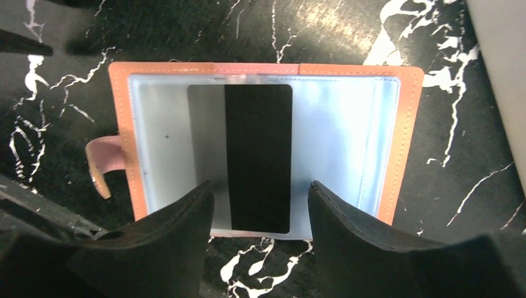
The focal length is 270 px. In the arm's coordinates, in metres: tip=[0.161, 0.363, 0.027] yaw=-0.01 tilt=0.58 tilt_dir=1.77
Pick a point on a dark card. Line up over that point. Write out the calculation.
Dark card: pixel (257, 155)
Where the gripper would land: (261, 180)
Gap right in the image ≈ -0.002 m
Gap up in the image ≈ 0.016 m
Image right, in the arm's axes = (cos(yaw), sin(yaw)) = (cos(-0.01), sin(-0.01)) = (1.000, -0.010)
Image up, in the arm's axes = (-sin(yaw), cos(yaw)) = (0.010, 1.000)
Move = gap right × image right + gap up × image up = -0.002 × (1.000, -0.010) + 0.016 × (0.010, 1.000) = (-0.002, 0.016) m
Target = tip + move = (0.161, 0.363) + (-0.002, 0.016) = (0.159, 0.379) m
Distance to move = √((-0.002)² + 0.016²) = 0.016 m
Already lined up (within 0.02 m)? 0.016 < 0.02, so yes
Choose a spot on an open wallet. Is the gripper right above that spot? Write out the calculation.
Open wallet: pixel (406, 124)
Where the gripper would land: (261, 180)
Gap right in the image ≈ 0.076 m
Gap up in the image ≈ 0.035 m
Image right, in the arm's axes = (cos(yaw), sin(yaw)) = (cos(-0.01), sin(-0.01)) = (1.000, -0.010)
Image up, in the arm's axes = (-sin(yaw), cos(yaw)) = (0.010, 1.000)
Move = gap right × image right + gap up × image up = 0.076 × (1.000, -0.010) + 0.035 × (0.010, 1.000) = (0.076, 0.034) m
Target = tip + move = (0.161, 0.363) + (0.076, 0.034) = (0.237, 0.397) m
Distance to move = √(0.076² + 0.034²) = 0.083 m
Lined up (within 0.02 m)? 0.083 ≥ 0.02, so no
